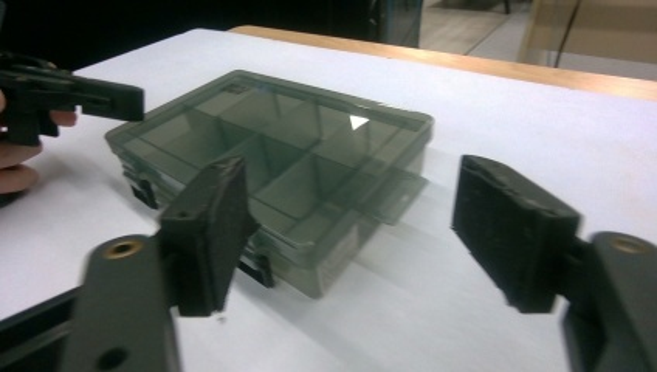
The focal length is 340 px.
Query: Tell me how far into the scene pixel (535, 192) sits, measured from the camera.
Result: 7.8 centimeters
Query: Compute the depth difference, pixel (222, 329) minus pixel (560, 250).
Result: 9.9 centimeters
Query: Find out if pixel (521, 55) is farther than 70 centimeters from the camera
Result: yes
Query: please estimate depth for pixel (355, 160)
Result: 19.6 centimeters
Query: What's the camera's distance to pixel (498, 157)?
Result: 25.7 centimeters
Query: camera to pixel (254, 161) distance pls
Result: 23.8 centimeters
